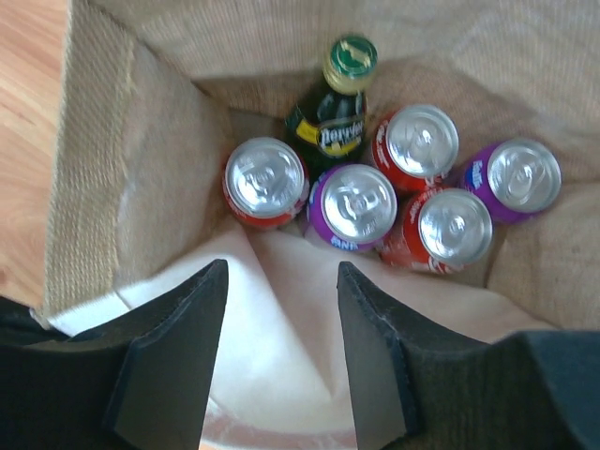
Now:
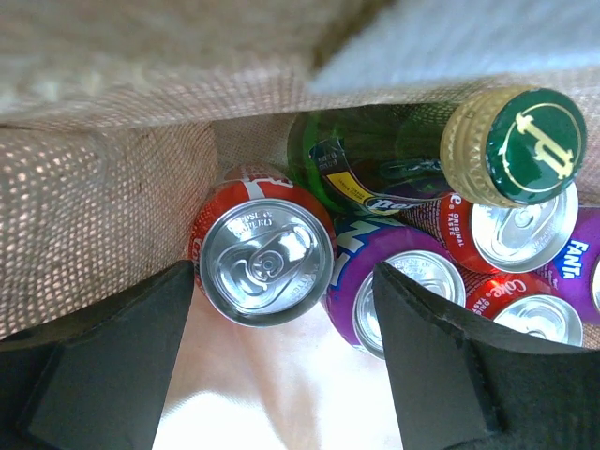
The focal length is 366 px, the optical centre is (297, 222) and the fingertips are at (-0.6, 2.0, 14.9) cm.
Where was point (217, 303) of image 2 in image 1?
[237, 203]
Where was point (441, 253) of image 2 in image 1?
[376, 171]
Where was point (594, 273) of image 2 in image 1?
[490, 177]
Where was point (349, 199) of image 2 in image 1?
[310, 144]
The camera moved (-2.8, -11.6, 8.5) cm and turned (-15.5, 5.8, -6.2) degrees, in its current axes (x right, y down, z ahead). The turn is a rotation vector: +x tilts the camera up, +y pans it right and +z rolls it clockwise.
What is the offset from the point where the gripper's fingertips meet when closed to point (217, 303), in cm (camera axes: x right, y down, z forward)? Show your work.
In image 1: (237, 203)
Lens distortion: small
Corrected for the turn = (237, 203) rotated by (15.5, -5.8, 6.2) degrees = (202, 89)
Parallax in y = 89 - 303 = -214 px
Pixels from centre = 89 - 222 = -133 px
Depth = (focal length × move down - pixels from centre × move ahead) / parallax = (366 × (-11.6) - (-133) × 8.5) / (-214) = (-4245.6 - (-1130.5)) / (-214) = -3115.1 / (-214) = 14.6 cm
Right of the camera = (x - centre x) × depth / focal length = (217 - 297) × 14.6 / 366 = -3.2 cm
Down from the camera = (y - centre y) × depth / focal length = (303 - 222) × 14.6 / 366 = 3.2 cm
From the fingertips = (right, down, depth) - fingertips = (-3.2, 3.2, 14.6) - (-0.6, 2.0, 14.9) = (-2.6, 1.2, -0.3) cm
If I closed now, would that point be between the fingertips? maybe
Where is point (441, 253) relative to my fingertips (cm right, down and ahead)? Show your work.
In image 1: (376, 171)
Lens distortion: small
Corrected for the turn = (376, 171) rotated by (15.5, -5.8, 6.2) degrees = (353, 73)
Parallax in y = 73 - 253 = -180 px
Pixels from centre = 73 - 222 = -149 px
Depth = (focal length × move down - pixels from centre × move ahead) / parallax = (366 × (-11.6) - (-149) × 8.5) / (-180) = (-4245.6 - (-1266.5)) / (-180) = -2979.1 / (-180) = 16.6 cm
Right of the camera = (x - centre x) × depth / focal length = (441 - 297) × 16.6 / 366 = 6.5 cm
Down from the camera = (y - centre y) × depth / focal length = (253 - 222) × 16.6 / 366 = 1.4 cm
From the fingertips = (right, down, depth) - fingertips = (6.5, 1.4, 16.6) - (-0.6, 2.0, 14.9) = (7.1, -0.6, 1.7) cm
If I closed now, would that point be between the fingertips? no
